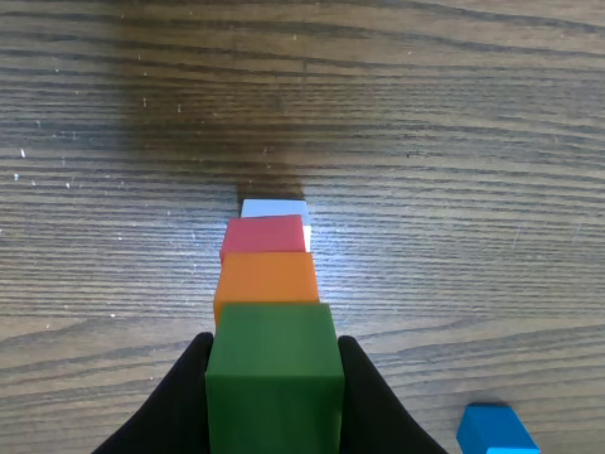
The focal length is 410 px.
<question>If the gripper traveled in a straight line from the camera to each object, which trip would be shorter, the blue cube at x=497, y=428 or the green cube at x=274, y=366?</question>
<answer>the green cube</answer>
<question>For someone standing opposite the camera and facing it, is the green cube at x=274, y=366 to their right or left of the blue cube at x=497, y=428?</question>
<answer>right</answer>
